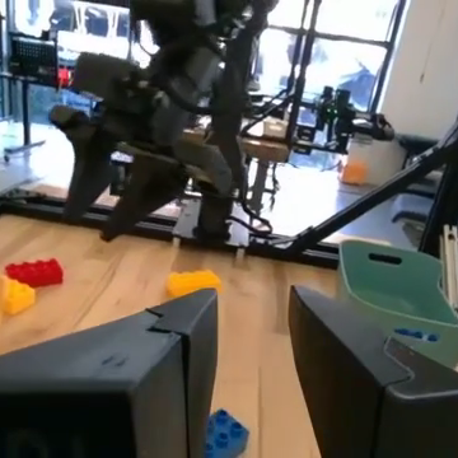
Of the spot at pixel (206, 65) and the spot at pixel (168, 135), the spot at pixel (206, 65) is higher.
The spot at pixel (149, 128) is 23 centimetres above the work surface.
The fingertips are 23 centimetres off the work surface.
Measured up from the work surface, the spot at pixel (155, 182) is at 19 centimetres.
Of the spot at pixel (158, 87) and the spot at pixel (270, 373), the spot at pixel (270, 373) is lower.
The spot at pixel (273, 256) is 0 centimetres above the work surface.
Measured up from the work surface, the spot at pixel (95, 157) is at 19 centimetres.
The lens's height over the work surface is 29 centimetres.
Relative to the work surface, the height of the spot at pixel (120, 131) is 22 centimetres.
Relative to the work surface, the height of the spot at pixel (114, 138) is 21 centimetres.
